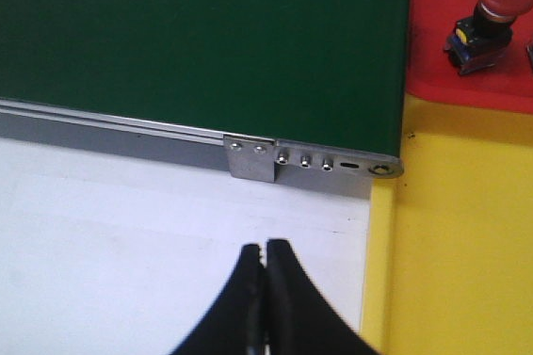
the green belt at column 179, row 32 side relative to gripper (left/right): left
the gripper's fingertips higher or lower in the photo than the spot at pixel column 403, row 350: higher
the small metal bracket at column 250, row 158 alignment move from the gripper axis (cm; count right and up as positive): -1.2, -4.2
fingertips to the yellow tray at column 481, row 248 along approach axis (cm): 18.1
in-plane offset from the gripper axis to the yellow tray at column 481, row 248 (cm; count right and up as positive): 14.7, -10.4
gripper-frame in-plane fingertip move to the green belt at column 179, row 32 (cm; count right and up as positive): -6.2, 3.6
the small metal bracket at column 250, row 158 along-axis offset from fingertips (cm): 19.0
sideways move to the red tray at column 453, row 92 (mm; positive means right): 133
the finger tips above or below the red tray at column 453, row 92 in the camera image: below
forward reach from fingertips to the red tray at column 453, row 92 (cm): 23.3
